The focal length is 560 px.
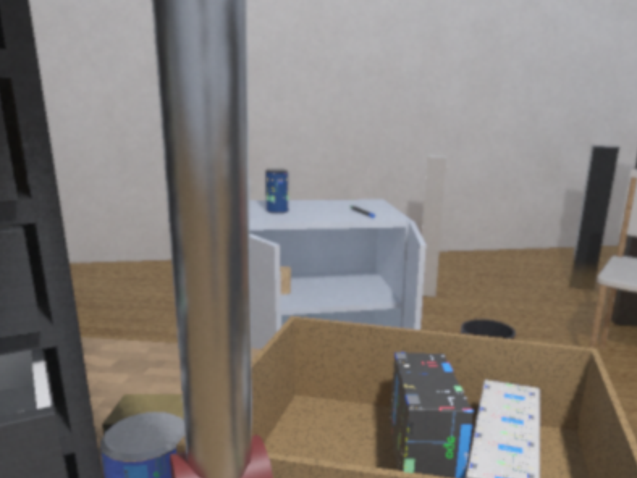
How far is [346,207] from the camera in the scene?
69.79 inches

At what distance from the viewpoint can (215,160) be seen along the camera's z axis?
278 millimetres

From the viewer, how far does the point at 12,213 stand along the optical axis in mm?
450

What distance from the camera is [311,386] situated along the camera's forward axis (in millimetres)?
774

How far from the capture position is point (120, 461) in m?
0.49

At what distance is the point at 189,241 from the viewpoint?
293 mm

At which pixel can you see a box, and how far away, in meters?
[429,417], 0.526 meters

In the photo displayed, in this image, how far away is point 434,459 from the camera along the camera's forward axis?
0.53 meters

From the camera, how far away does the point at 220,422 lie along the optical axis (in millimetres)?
331
